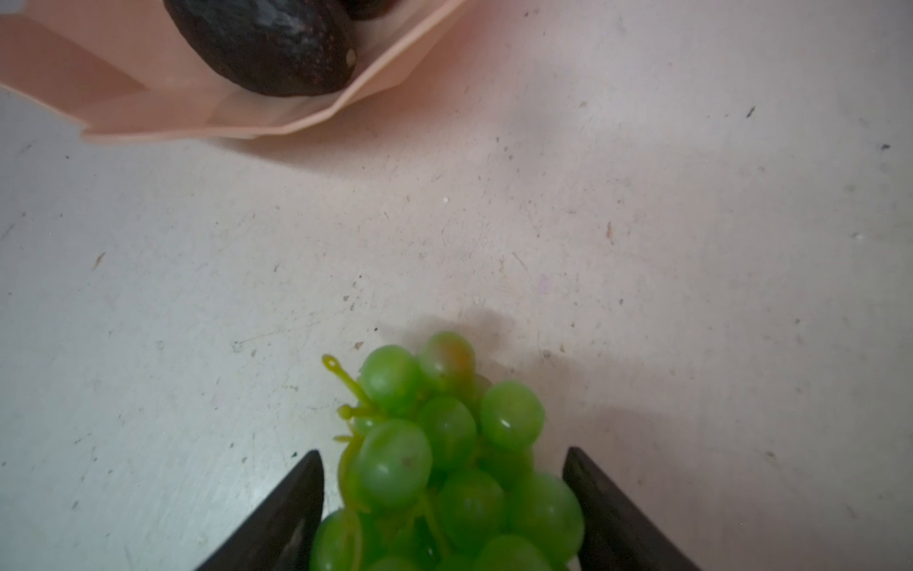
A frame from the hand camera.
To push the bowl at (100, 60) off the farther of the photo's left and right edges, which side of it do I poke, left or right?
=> left
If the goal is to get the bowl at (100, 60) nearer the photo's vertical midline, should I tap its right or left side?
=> left
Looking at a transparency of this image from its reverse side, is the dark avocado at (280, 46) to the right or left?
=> right
